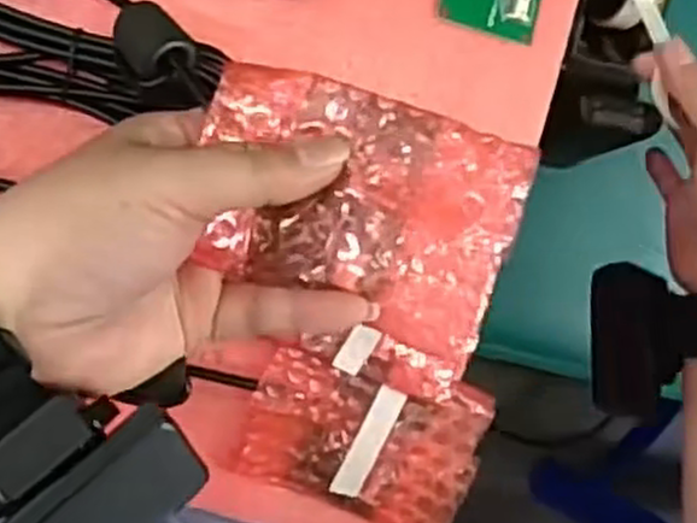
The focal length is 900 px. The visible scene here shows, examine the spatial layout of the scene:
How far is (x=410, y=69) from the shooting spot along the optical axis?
386 millimetres

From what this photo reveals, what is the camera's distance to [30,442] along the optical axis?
22.8 cm

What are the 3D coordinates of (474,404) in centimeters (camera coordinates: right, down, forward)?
(5.4, 6.1, 40.1)

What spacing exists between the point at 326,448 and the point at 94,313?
171mm

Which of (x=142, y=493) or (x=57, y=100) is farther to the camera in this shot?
(x=57, y=100)

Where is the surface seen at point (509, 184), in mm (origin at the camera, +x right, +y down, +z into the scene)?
(49, -24, 279)

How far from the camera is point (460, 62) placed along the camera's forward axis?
1.281 feet

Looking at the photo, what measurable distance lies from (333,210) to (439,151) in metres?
0.04

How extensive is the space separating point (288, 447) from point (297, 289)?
0.414 ft

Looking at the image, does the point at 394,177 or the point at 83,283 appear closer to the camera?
the point at 83,283

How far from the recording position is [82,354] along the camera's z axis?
25.5cm

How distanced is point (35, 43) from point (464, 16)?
0.595ft

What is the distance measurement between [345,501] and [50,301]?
0.20 m

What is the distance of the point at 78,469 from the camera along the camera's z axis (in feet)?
0.77

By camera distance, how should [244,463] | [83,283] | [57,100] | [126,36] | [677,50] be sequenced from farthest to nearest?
1. [677,50]
2. [244,463]
3. [57,100]
4. [126,36]
5. [83,283]

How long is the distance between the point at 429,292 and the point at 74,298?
10.6 centimetres

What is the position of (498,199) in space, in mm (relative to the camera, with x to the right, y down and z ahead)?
(46, -19, 278)

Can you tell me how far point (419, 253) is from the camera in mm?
283

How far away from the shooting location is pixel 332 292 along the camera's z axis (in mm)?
286

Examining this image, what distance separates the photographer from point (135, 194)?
247 mm

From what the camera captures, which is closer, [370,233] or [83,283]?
[83,283]

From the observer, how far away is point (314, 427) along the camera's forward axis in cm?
39.3

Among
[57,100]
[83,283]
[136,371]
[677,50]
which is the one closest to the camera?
[83,283]
